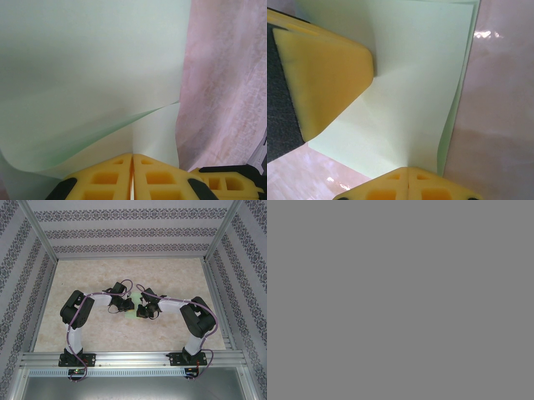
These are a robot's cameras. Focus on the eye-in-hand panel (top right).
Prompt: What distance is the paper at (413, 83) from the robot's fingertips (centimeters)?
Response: 4.6 centimeters

